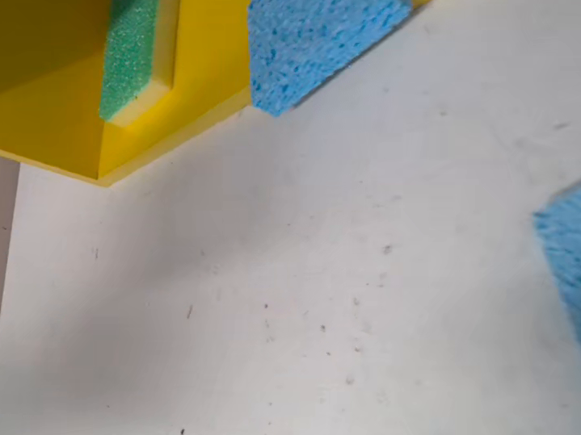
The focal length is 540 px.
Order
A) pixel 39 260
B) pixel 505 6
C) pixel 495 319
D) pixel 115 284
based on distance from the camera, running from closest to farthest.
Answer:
pixel 495 319
pixel 505 6
pixel 115 284
pixel 39 260

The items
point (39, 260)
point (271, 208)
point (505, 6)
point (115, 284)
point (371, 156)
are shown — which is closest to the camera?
point (505, 6)

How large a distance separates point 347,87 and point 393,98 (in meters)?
0.028

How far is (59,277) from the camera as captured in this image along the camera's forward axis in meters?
0.482

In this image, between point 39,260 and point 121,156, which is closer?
point 121,156

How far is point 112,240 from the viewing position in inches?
16.00

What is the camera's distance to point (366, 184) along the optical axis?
22.7cm

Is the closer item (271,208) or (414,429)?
(414,429)

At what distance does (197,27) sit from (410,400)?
0.819ft

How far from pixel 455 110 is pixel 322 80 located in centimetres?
6.2

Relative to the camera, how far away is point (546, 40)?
185mm

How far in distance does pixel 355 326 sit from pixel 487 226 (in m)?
0.060

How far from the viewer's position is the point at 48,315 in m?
0.487

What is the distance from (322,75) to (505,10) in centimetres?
7.2

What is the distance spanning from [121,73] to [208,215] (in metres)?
0.121

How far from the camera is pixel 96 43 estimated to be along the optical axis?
444mm

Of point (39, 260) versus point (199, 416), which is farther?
point (39, 260)

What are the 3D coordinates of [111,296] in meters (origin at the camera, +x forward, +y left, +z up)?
(0.389, 0.133, -0.056)

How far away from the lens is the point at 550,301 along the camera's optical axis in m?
0.162

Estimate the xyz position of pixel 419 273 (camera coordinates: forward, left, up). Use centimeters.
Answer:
(19.7, -4.5, -2.0)

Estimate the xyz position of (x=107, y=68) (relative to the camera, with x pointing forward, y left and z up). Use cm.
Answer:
(39.2, 13.1, 9.6)

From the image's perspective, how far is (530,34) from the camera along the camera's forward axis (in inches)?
7.47

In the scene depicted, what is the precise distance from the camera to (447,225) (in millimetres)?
194
